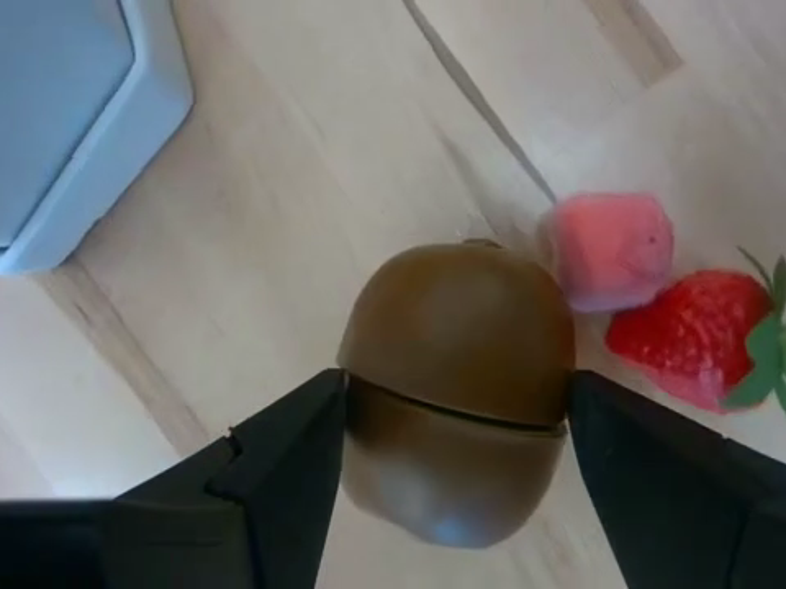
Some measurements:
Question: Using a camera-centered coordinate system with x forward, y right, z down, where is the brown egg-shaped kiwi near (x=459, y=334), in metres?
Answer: 0.101, 0.009, 0.007

